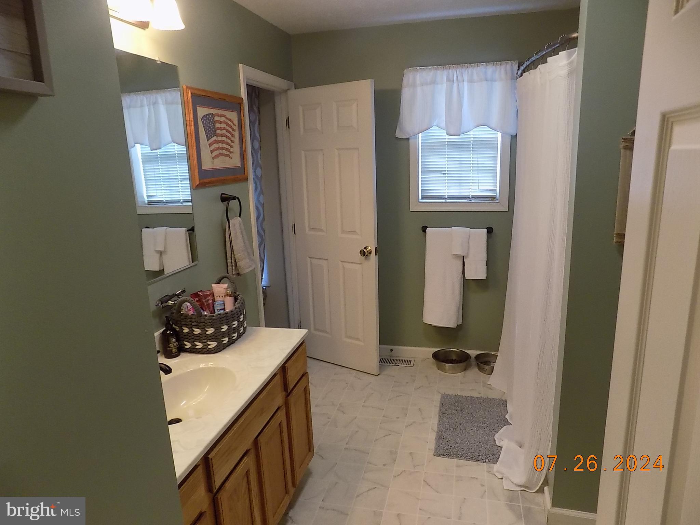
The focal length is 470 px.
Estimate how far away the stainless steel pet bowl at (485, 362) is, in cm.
343.7
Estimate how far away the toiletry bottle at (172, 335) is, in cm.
191.2
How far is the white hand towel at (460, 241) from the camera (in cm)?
331.3
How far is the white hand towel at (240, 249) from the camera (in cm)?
252.2
